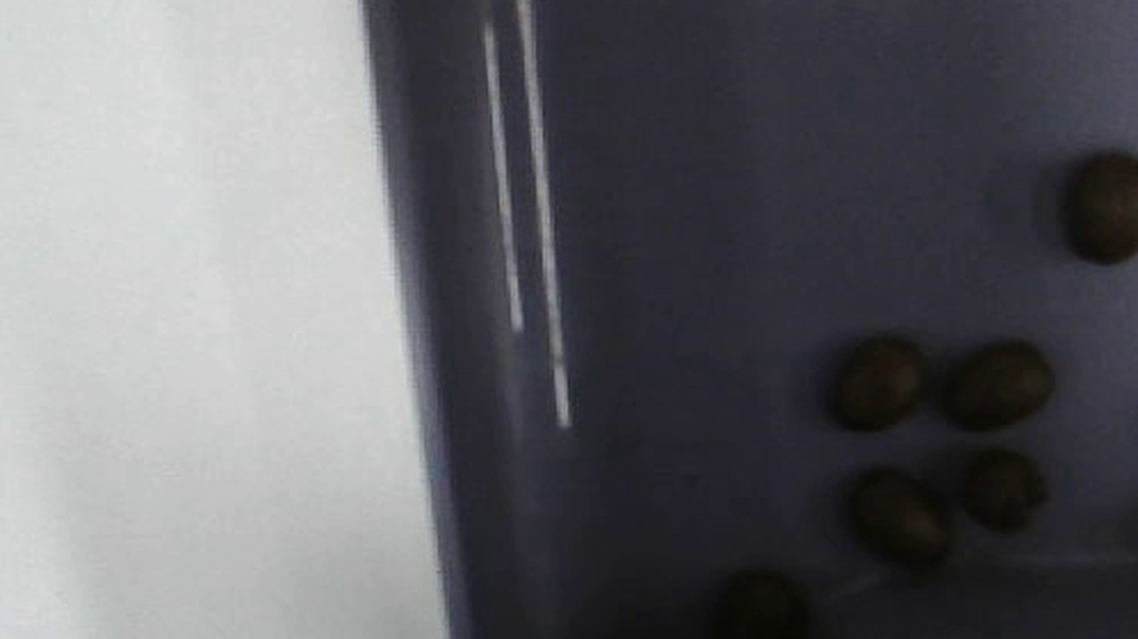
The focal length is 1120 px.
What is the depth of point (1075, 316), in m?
0.117
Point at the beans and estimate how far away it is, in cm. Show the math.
Pixel: (956, 398)
Edge pixels: (945, 408), (1049, 363)
Apparent size = √((1049 - 945)² + (408 - 363)²) = 113 px
Actual size ≈ 1.1 cm
Depth = focal length · actual size / apparent size = 1120 · 1.1 / 113 = 10.9 cm
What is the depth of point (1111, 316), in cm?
11.7
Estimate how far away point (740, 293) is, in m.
0.119
